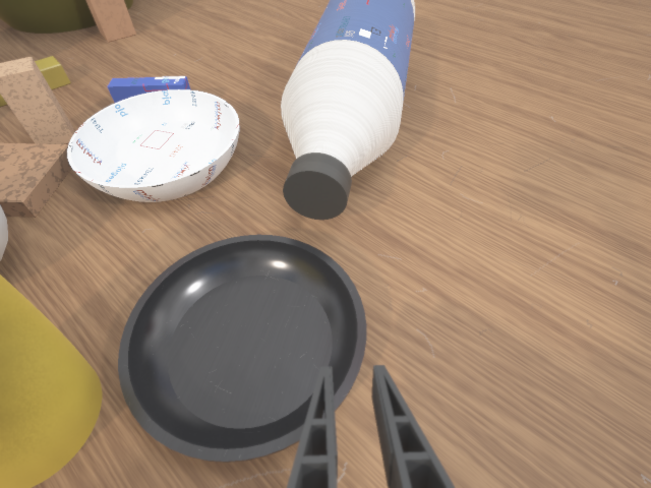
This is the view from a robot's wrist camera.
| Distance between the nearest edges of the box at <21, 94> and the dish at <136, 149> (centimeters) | 2.3 |
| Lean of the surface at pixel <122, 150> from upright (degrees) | 90 |
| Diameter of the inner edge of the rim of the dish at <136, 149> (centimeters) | 9.5 |
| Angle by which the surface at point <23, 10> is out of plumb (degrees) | 20 |
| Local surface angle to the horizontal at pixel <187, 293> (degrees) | 41 |
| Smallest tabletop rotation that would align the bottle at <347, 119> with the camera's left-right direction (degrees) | 79 |
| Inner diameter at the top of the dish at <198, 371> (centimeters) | 8.9 |
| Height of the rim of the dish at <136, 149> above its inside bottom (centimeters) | 1.8 |
